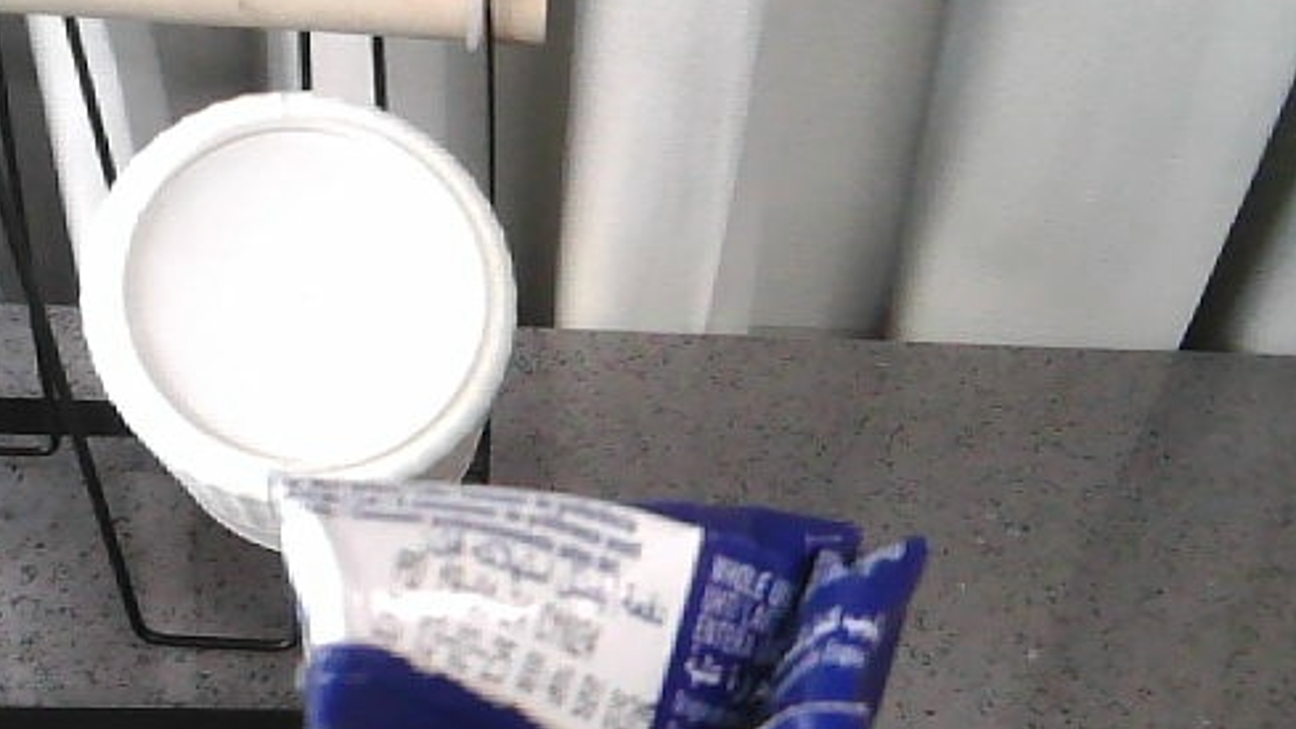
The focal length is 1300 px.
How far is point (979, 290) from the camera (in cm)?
50.0
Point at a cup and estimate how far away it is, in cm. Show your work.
Pixel: (298, 277)
Endpoints: (103, 379), (499, 229)
Size in pixels = √((499 − 103)² + (379 − 229)²) = 423 px
Actual size ≈ 7.2 cm
Distance from the camera = focal length × actual size ÷ size in pixels = 1300 × 7.2 ÷ 423 = 22.1 cm
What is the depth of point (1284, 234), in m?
0.51
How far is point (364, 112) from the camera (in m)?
0.23
